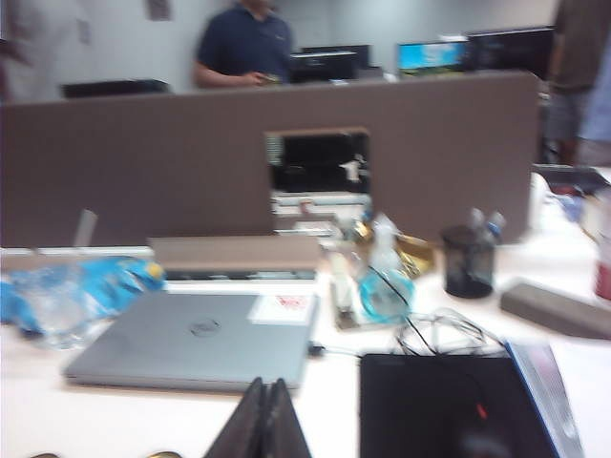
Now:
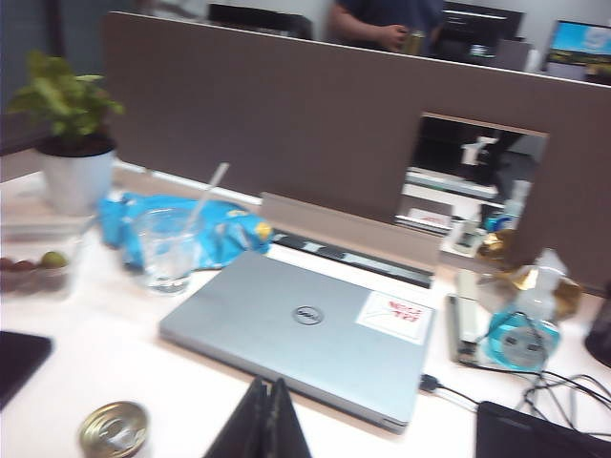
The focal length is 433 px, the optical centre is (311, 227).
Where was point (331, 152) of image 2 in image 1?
[204, 187]
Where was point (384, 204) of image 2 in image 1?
[259, 221]
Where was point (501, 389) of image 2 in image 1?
[379, 341]
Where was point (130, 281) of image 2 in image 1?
[29, 346]
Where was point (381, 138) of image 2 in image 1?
[243, 166]
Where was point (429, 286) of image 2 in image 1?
[313, 278]
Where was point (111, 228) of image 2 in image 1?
[2, 307]
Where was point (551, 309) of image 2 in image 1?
[396, 260]
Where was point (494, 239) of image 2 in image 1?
[359, 227]
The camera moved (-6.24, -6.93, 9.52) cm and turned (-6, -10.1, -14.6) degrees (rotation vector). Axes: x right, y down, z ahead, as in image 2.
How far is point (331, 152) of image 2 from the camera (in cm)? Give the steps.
Match in image 1: (204, 187)
Lens distortion: small
Without the rotation = (204, 187) rotated by (6, 10.1, 14.6) degrees = (300, 127)
Parallax in x = 300 - 331 = -31 px
Pixels from centre = 300 - 311 = -11 px
Depth = (focal length × move right - pixels from centre × move ahead) / parallax = (433 × (-6.24) - (-11) × 9.52) / (-31) = (-2701.92 - (-104.72)) / (-31) = -2597.2 / (-31) = 83.8 cm
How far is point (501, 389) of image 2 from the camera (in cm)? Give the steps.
Match in image 1: (379, 341)
Lens distortion: small
Without the rotation = (379, 341) rotated by (6, 10.1, 14.6) degrees = (431, 321)
Parallax in x = 431 - 501 = -70 px
Pixels from centre = 431 - 311 = 120 px
Depth = (focal length × move right - pixels from centre × move ahead) / parallax = (433 × (-6.24) - 120 × 9.52) / (-70) = (-2701.92 - 1142.4) / (-70) = -3844.32 / (-70) = 54.9 cm
